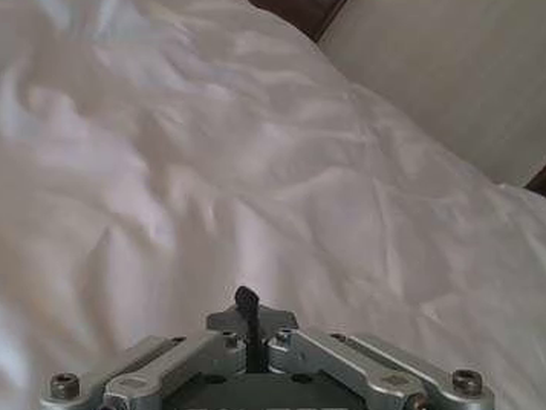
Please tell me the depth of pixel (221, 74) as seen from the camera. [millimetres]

640

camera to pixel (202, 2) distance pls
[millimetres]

990

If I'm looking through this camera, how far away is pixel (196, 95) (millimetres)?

561

